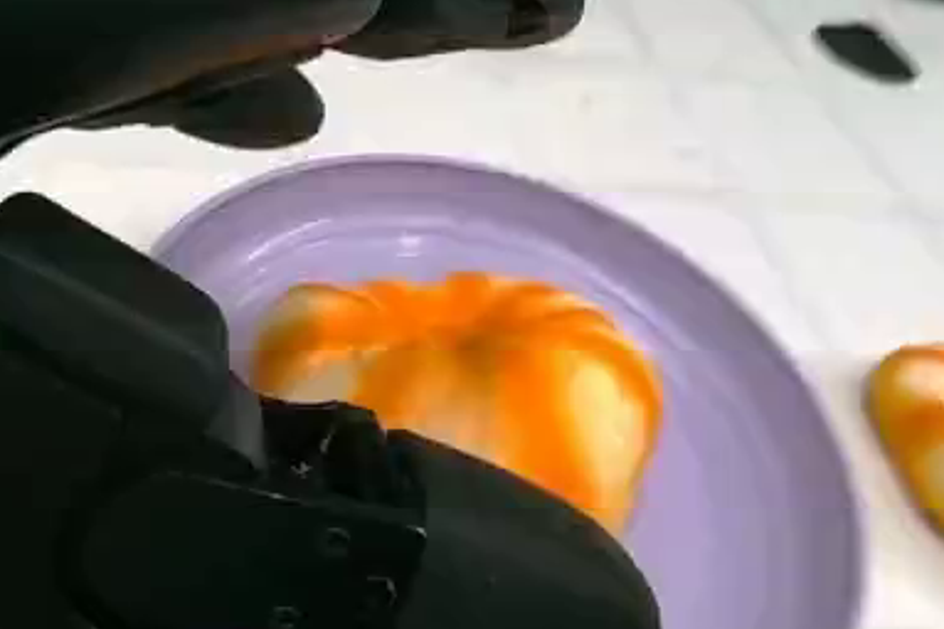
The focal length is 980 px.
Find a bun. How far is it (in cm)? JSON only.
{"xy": [472, 383], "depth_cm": 22.5}
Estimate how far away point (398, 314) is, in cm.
24.8
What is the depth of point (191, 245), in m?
0.267
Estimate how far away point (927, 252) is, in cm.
39.4
